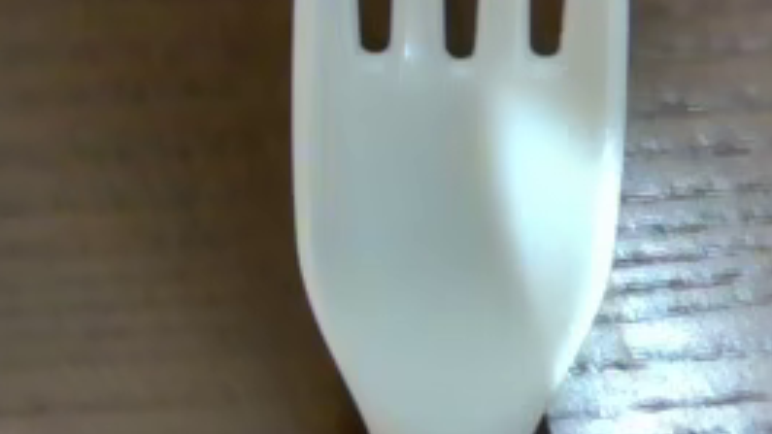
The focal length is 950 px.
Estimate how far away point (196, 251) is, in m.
0.082
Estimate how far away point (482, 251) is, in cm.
7.9
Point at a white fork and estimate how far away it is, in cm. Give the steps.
Pixel: (458, 152)
Endpoints: (295, 208), (615, 216)
Apparent span = √((615 − 295)² + (216 − 208)²) = 320 px
Actual span ≈ 2.7 cm
Distance from the camera = focal length × actual span / apparent span = 950 × 2.7 / 320 = 8.0 cm
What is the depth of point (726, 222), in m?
0.084
